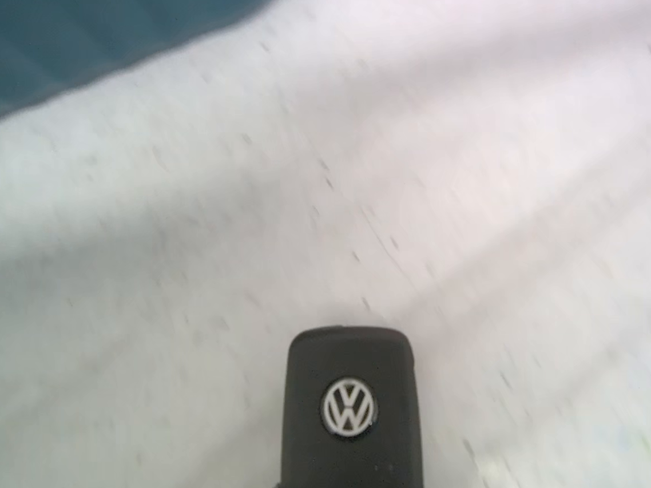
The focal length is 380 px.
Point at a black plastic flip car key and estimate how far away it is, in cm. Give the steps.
Location: (352, 451)
Opposite edges: (280, 476), (422, 479)
Apparent size = √((422 - 280)² + (479 - 476)²) = 142 px
True size ≈ 3.1 cm
Distance = focal length · true size / apparent size = 380 · 3.1 / 142 = 8.3 cm
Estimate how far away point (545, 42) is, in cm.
11.4
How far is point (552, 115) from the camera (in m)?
0.111
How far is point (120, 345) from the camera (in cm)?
10.5
